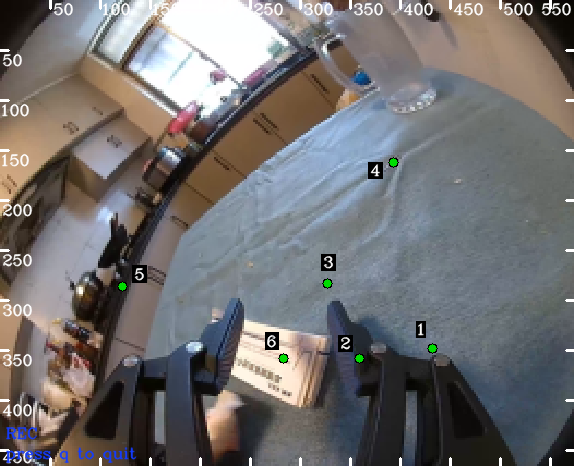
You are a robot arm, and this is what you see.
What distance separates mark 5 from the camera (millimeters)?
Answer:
839
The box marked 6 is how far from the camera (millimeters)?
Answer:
140
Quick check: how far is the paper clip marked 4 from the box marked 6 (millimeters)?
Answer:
198
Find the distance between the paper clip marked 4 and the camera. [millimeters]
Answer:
184
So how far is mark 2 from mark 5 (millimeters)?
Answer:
1118
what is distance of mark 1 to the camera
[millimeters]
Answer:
91
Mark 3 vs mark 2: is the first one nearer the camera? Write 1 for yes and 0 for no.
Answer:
0
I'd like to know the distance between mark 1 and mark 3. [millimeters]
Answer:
95
